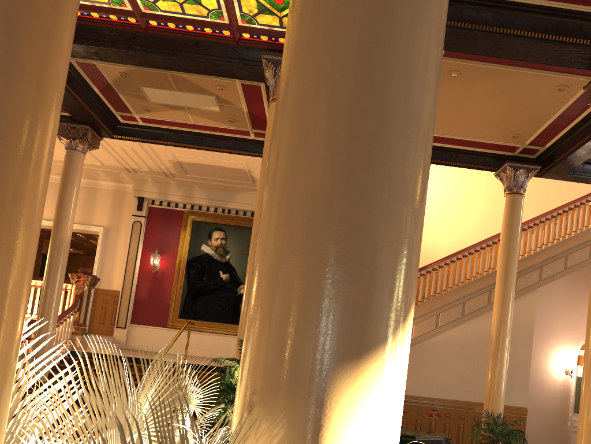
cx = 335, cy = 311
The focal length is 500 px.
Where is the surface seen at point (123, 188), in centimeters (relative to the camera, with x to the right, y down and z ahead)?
(-631, -365, 1486)

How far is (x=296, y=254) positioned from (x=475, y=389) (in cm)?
1090

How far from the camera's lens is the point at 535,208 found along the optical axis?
15450 mm

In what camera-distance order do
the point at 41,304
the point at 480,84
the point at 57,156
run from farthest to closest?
the point at 57,156, the point at 41,304, the point at 480,84

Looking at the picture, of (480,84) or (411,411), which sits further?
(411,411)

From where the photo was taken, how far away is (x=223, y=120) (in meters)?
9.52

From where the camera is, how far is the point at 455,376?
36.6 feet

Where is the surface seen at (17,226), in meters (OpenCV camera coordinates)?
(-0.65, -0.17, 1.02)

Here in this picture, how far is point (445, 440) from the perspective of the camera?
8.52m

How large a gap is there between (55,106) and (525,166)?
9.30 metres

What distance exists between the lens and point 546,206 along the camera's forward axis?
50.8 ft

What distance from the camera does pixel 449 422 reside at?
36.3 ft

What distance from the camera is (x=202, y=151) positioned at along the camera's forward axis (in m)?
11.5

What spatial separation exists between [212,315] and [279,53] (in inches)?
346

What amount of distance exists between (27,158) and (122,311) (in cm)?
1432

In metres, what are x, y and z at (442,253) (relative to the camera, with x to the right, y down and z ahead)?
(3.23, -1.76, 15.21)

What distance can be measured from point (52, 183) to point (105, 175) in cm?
190

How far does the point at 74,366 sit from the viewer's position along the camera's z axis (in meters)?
9.98

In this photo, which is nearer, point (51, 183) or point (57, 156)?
point (57, 156)

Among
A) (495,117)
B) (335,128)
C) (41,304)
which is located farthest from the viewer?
(41,304)

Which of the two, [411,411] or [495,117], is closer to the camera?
[495,117]

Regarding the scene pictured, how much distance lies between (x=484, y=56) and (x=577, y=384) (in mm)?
11623

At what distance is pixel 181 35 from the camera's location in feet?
22.5
